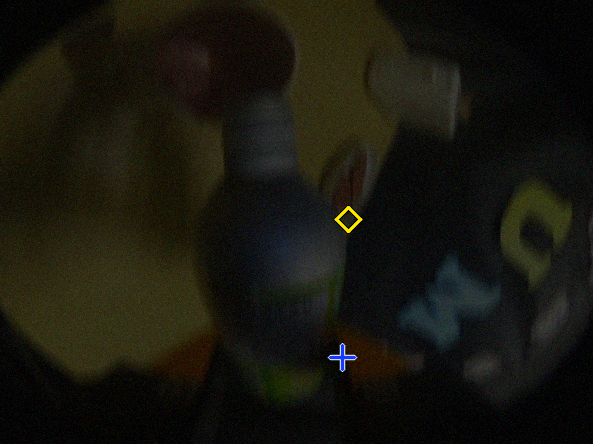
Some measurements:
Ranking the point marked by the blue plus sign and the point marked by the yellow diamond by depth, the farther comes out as the point marked by the yellow diamond.
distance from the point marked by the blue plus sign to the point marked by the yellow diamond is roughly 18.5 inches
